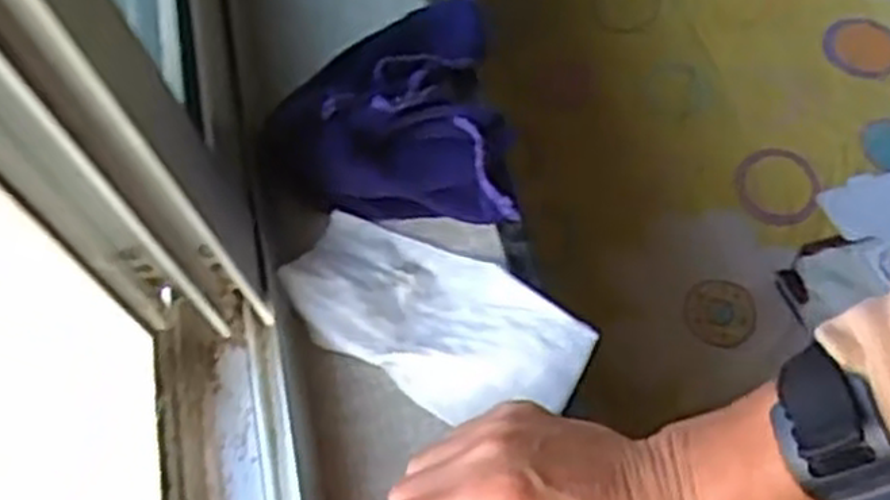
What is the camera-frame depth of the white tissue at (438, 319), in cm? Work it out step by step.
Opposite edges: (314, 244), (567, 405)
Real size across the line of sight: about 13.9 cm
Size in the image = sqrt((567 - 314)^2 + (405 - 244)^2) = 300 px
Focal length: about 1000 px
Depth = focal length * real size / size in the image = 1000 * 13.9 / 300 = 46.3 cm
